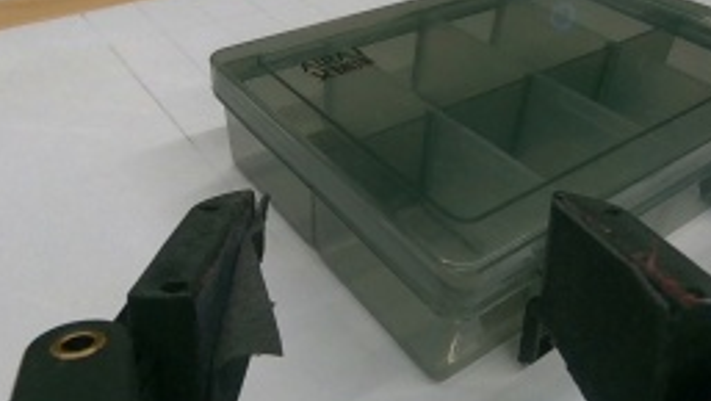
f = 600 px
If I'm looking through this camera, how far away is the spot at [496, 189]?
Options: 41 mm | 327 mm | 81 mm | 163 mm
163 mm
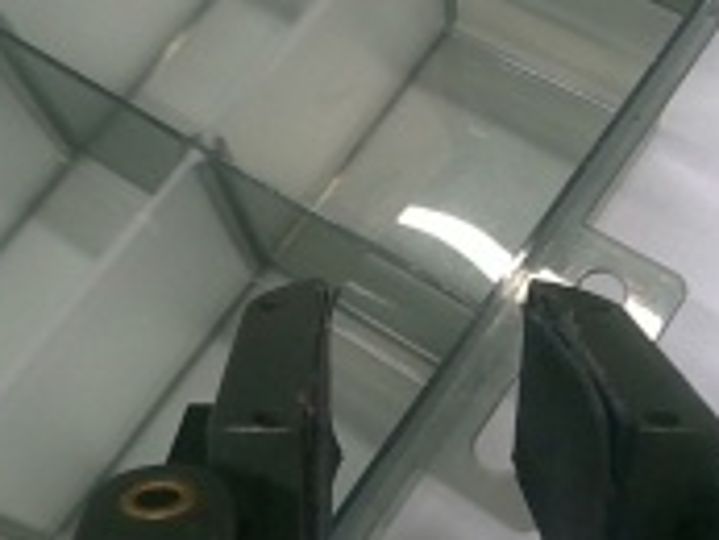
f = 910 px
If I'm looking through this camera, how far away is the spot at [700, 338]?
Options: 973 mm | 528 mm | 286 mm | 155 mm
155 mm
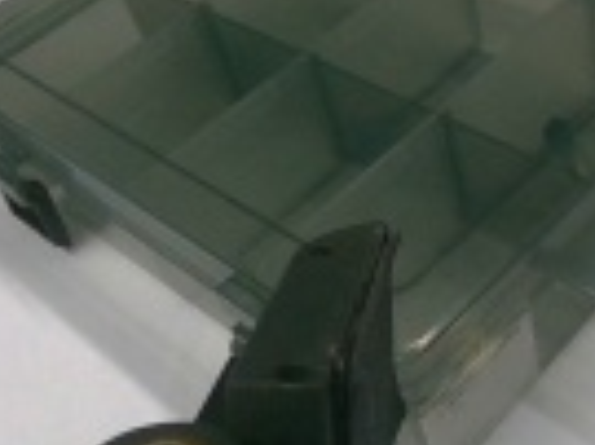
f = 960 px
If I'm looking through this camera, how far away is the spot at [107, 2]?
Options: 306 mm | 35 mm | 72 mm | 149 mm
306 mm
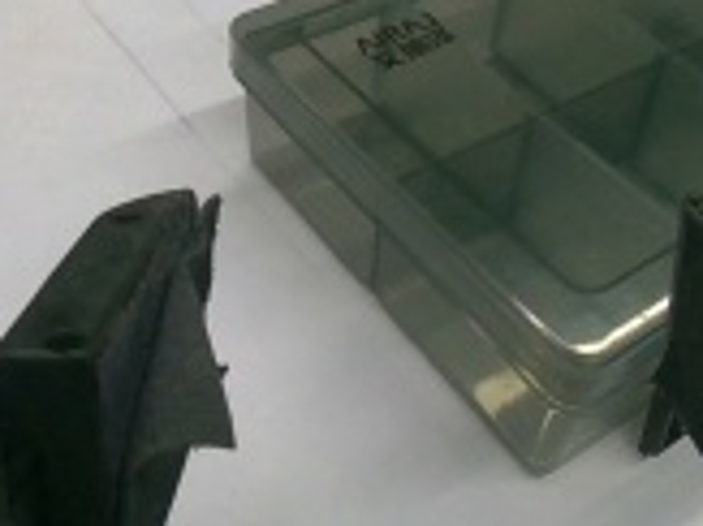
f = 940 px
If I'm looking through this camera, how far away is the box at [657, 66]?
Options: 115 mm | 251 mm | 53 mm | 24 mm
251 mm
